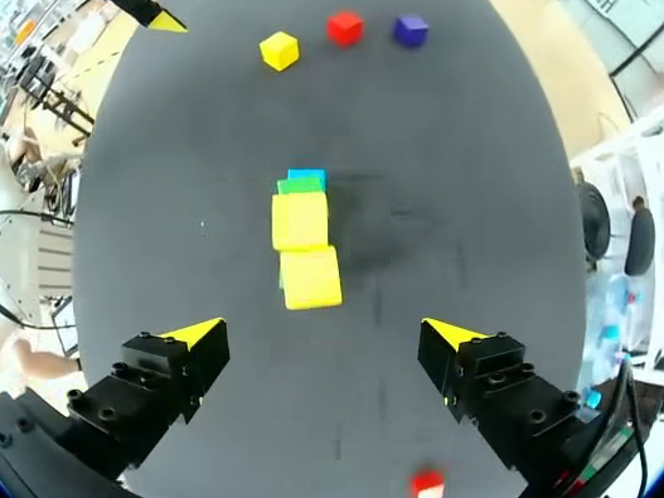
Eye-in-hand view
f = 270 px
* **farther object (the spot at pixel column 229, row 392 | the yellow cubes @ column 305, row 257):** spot at pixel column 229, row 392
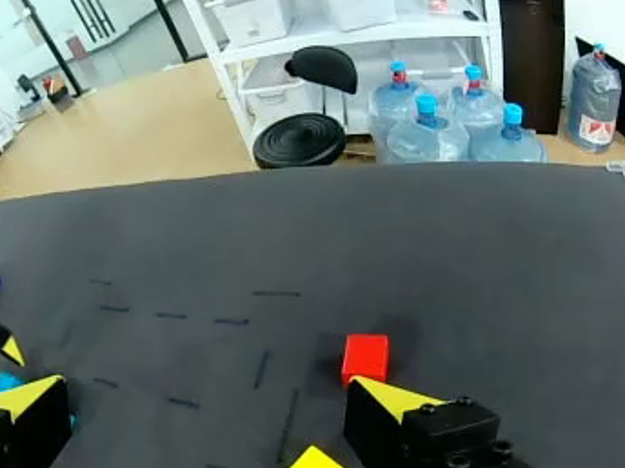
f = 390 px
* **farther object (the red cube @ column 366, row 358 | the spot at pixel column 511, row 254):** spot at pixel column 511, row 254
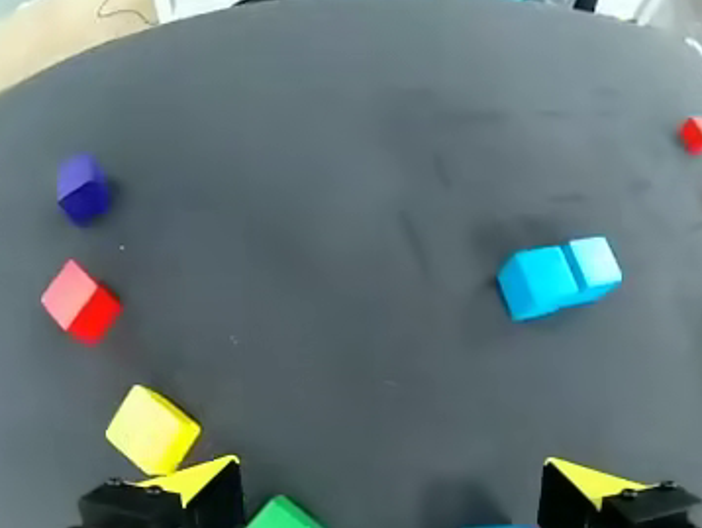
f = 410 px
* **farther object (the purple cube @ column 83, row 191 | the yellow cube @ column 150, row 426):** purple cube
